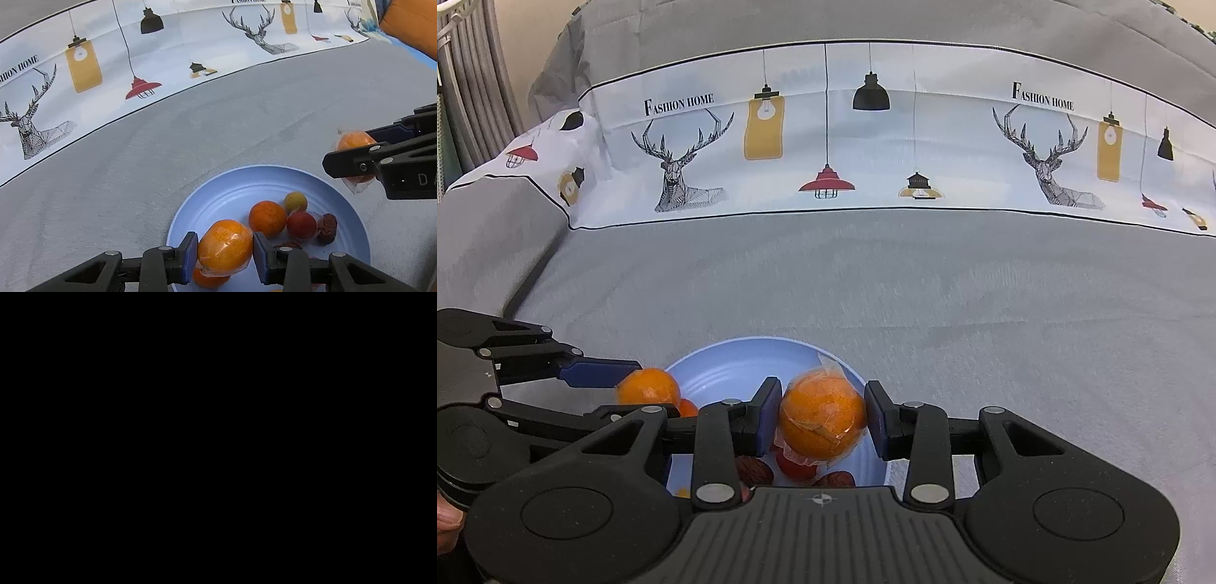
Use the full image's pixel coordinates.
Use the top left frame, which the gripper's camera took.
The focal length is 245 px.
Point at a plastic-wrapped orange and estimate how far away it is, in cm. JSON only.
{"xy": [225, 247], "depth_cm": 13.8}
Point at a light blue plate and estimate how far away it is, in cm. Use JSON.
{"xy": [201, 202], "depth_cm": 25.9}
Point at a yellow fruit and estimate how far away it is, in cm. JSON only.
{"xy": [296, 202], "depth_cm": 25.0}
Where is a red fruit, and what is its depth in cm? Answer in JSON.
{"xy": [301, 224], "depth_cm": 22.6}
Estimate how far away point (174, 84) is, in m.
0.471
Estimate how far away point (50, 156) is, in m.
0.338
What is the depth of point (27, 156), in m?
0.339
